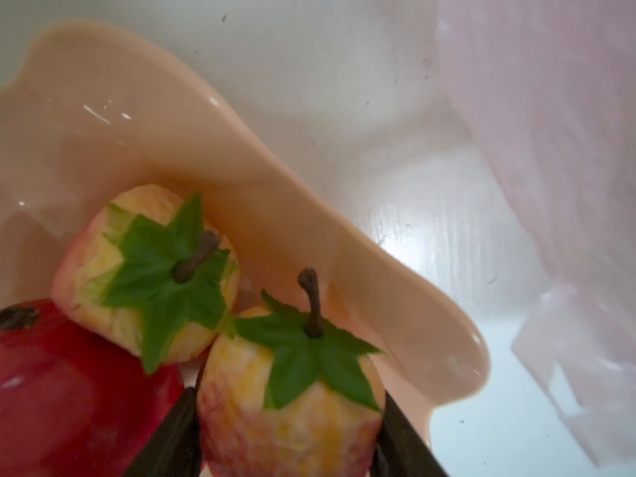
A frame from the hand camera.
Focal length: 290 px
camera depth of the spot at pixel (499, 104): 115 mm
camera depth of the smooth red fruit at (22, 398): 71 mm
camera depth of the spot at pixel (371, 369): 77 mm
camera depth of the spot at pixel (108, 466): 79 mm
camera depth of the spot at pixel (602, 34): 109 mm
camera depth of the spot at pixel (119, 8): 95 mm
